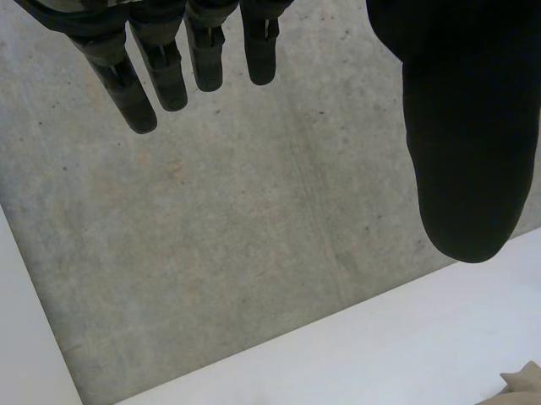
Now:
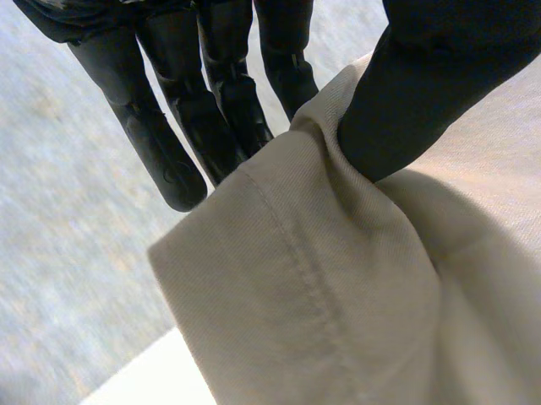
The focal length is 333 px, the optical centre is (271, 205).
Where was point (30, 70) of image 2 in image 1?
[176, 145]
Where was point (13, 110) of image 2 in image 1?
[155, 170]
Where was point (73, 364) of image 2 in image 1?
[130, 365]
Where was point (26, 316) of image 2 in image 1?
[112, 318]
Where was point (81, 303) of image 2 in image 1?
[151, 320]
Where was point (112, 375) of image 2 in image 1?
[154, 384]
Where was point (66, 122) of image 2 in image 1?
[186, 186]
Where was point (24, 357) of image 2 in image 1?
[100, 347]
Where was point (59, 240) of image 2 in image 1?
[153, 269]
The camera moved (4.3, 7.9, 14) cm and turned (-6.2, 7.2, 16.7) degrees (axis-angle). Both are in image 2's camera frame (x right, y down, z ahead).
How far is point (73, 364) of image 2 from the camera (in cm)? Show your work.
In image 1: (130, 365)
Lens distortion: small
Without the rotation = (130, 365) rotated by (6.2, -7.2, -16.7) degrees = (136, 369)
Parallax in x = 136 - 73 = 63 px
Pixels from centre = 136 - 271 = -135 px
Depth = (focal length * move right - pixels from centre * move ahead) / parallax = (333 * 4.3 - (-135) * 14) / 63 = (1431.9 - (-1890)) / 63 = 3321.9 / 63 = 52.7 cm
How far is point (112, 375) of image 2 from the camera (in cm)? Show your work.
In image 1: (154, 384)
Lens distortion: small
Without the rotation = (154, 384) rotated by (6.2, -7.2, -16.7) degrees = (165, 378)
Parallax in x = 165 - 112 = 53 px
Pixels from centre = 165 - 271 = -106 px
Depth = (focal length * move right - pixels from centre * move ahead) / parallax = (333 * 4.3 - (-106) * 14) / 53 = (1431.9 - (-1484)) / 53 = 2915.9 / 53 = 55.0 cm
